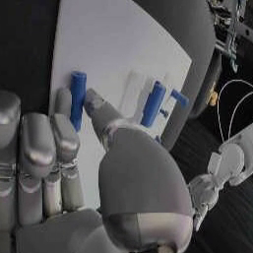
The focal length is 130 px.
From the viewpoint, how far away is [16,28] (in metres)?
0.061

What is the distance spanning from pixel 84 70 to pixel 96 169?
154 mm

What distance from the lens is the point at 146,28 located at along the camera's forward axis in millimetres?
164

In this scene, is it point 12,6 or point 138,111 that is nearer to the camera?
point 12,6

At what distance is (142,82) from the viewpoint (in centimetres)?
20.7

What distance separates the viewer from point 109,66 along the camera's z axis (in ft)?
0.476

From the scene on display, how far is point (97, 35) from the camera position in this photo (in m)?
0.116

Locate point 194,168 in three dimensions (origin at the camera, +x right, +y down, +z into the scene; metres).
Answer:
(0.841, 0.385, 1.540)

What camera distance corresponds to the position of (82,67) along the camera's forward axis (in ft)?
0.389

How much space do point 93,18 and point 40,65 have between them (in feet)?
0.192

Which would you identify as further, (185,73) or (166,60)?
(185,73)

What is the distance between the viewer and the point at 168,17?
0.198 meters

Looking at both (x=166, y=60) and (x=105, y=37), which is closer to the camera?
(x=105, y=37)

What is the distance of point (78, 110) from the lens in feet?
0.390

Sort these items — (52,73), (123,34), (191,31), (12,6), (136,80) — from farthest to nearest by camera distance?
(191,31)
(136,80)
(123,34)
(52,73)
(12,6)

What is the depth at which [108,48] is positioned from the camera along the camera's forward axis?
0.133 metres

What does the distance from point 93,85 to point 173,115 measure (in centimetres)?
40.5

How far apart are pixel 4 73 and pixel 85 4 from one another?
0.081 metres

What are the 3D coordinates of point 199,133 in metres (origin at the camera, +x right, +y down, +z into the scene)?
(1.334, 0.085, 2.328)

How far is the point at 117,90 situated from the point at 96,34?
7.1cm

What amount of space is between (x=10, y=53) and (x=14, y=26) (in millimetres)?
17

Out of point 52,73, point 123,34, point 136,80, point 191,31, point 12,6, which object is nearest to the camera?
point 12,6

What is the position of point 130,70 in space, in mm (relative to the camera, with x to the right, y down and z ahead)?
(7, -59, 175)
